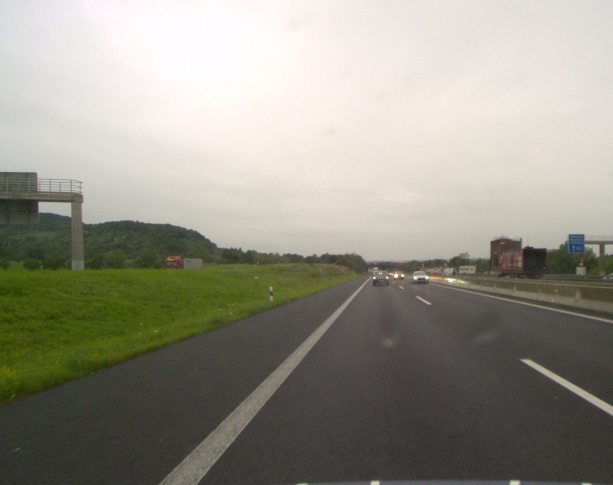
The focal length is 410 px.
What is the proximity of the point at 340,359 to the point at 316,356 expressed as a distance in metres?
0.69

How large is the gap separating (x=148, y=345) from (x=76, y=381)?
3248 millimetres

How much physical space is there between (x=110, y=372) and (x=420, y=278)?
43.1 meters

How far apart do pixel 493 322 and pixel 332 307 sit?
349 inches

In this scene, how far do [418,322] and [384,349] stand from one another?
467cm

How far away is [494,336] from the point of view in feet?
29.9

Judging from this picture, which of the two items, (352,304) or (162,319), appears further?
(352,304)

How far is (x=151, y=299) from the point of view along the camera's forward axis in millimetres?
19905

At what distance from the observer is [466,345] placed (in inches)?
330

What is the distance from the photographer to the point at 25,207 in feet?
121

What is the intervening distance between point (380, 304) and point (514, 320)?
847 centimetres

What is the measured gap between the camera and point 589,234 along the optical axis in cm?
6972

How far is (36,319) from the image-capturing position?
13.5 m

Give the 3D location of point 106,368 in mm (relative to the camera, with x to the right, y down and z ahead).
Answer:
(-3533, 2351, 8156)

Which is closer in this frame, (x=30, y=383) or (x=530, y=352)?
(x=30, y=383)

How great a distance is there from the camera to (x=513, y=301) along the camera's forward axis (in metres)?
18.0

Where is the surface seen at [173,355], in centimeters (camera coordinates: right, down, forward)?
(-271, 244, 926)

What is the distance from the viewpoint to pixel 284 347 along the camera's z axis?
9447mm

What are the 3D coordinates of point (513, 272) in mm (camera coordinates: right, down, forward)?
(24396, 3473, 44634)

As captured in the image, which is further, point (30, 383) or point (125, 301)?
point (125, 301)

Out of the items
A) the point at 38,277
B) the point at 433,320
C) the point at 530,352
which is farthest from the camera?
the point at 38,277

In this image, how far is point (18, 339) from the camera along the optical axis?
1160 centimetres

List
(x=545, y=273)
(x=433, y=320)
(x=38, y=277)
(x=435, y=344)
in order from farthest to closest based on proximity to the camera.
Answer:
1. (x=545, y=273)
2. (x=38, y=277)
3. (x=433, y=320)
4. (x=435, y=344)
